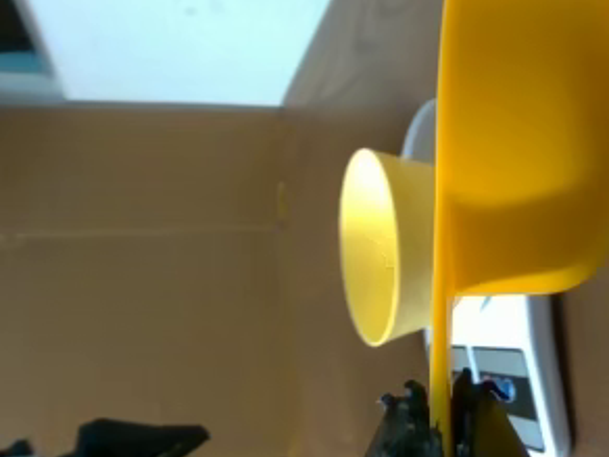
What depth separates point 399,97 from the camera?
597 mm

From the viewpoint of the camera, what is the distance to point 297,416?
3.806 ft

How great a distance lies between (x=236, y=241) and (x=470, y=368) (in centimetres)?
80.7

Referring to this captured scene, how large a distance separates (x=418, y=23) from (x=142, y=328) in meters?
0.767

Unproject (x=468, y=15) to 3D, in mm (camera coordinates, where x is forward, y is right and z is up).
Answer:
(95, 24, 31)

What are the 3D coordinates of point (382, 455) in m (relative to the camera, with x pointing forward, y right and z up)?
(0.080, 0.009, -0.027)

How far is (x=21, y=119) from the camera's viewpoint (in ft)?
3.871

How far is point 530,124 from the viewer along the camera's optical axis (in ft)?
0.307

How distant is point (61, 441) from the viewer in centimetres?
111.0

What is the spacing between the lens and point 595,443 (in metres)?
0.322

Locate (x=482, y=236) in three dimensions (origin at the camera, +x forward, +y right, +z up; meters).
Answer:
(0.096, 0.026, -0.001)

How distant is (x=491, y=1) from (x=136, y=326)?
43.65 inches

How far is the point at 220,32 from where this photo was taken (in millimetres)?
943

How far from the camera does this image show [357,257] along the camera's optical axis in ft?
1.532

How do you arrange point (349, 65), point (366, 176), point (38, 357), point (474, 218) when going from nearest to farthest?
point (474, 218)
point (366, 176)
point (349, 65)
point (38, 357)

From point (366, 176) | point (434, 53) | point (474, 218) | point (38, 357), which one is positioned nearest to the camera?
point (474, 218)

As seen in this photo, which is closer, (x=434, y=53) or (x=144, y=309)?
(x=434, y=53)

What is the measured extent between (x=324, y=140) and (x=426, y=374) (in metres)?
0.420

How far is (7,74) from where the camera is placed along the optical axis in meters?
1.110

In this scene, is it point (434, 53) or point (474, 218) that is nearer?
point (474, 218)

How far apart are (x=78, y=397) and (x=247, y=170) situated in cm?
44.7

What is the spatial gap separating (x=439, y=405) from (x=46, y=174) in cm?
116.3

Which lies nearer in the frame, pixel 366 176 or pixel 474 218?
pixel 474 218
